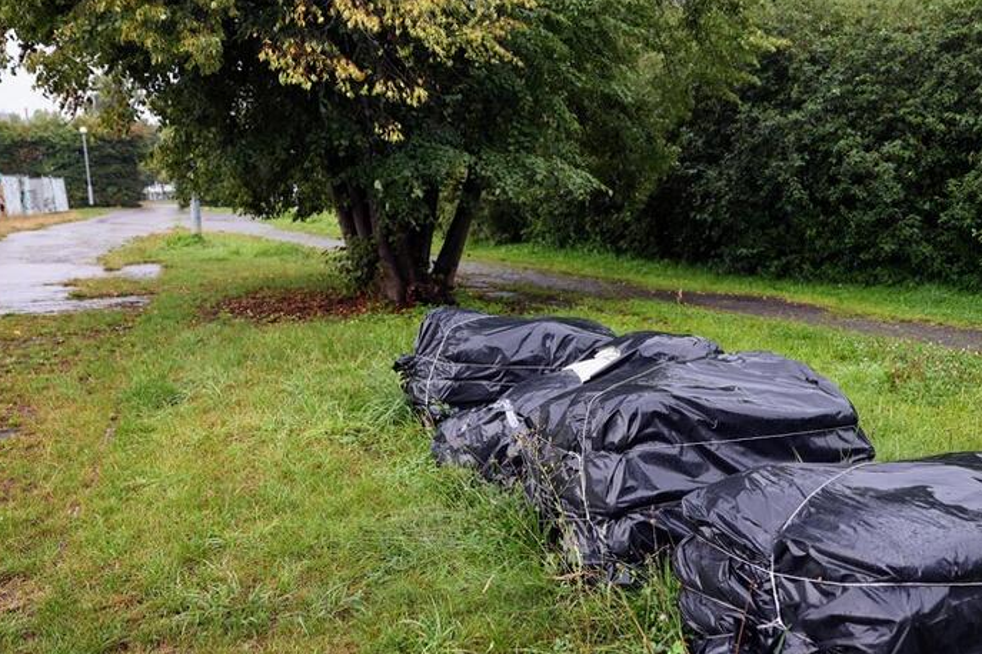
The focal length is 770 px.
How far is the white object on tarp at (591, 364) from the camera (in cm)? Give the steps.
Endpoints: (572, 373), (620, 349)
Actual size ≈ 28.9 cm
Apparent size = √((620 - 572)² + (373 - 349)²) = 54 px
Distance = focal length × actual size / apparent size = 770 × 28.9 / 54 = 412.1 cm
